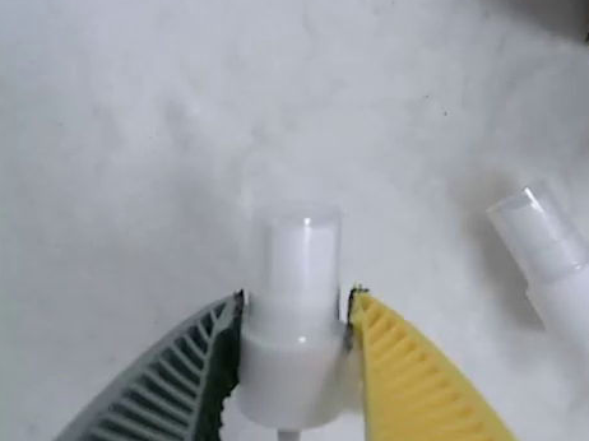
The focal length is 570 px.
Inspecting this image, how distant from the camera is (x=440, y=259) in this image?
0.561 feet

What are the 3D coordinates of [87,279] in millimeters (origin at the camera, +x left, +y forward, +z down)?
(69, 193, 20)

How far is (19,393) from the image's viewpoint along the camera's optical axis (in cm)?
19.3

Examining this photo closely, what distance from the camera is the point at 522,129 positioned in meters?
0.171

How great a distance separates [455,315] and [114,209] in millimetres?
115

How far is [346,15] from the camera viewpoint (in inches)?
7.33

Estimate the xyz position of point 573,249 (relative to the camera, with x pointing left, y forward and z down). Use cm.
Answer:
(-7.2, 14.8, 0.7)

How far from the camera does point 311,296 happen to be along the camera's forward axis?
0.401 feet

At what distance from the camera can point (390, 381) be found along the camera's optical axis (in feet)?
0.340

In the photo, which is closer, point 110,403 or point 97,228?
point 110,403

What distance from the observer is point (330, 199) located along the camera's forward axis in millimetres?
180

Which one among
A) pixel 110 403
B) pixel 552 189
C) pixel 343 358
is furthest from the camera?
pixel 552 189

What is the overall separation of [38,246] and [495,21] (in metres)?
0.166

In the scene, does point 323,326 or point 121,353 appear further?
point 121,353

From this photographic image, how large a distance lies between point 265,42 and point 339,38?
25 mm

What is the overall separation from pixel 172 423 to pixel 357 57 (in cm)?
13.0

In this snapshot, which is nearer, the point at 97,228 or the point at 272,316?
the point at 272,316

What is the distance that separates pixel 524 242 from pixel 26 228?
0.526 ft

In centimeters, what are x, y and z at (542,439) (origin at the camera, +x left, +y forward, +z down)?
(-6.9, 16.0, 6.1)

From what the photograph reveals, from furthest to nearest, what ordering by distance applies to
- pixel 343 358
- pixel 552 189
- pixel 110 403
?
pixel 552 189 > pixel 343 358 > pixel 110 403

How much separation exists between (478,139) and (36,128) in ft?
0.490

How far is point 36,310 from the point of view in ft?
0.641

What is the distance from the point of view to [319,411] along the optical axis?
0.124 m
